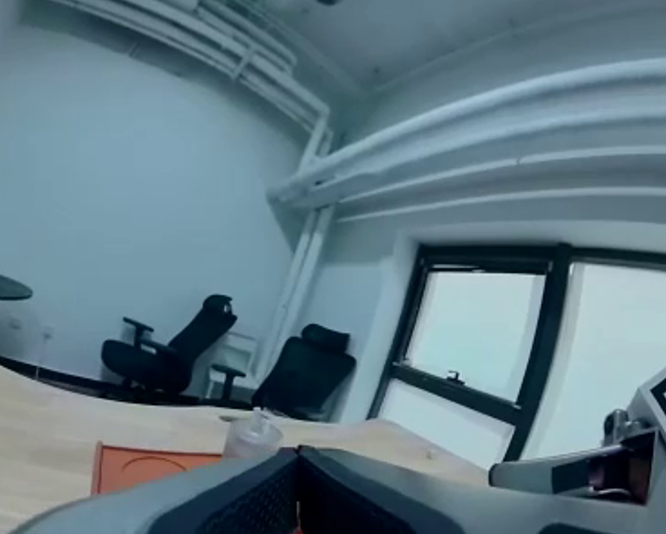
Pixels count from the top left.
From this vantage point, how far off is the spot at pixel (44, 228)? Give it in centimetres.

125.0 cm.

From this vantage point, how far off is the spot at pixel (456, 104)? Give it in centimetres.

109.3 cm.

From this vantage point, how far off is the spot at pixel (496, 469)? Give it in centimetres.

17.3 cm.

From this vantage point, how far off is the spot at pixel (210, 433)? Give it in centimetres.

45.4 cm.

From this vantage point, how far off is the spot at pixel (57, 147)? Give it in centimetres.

129.2 cm.

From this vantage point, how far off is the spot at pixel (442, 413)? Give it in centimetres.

144.4 cm.

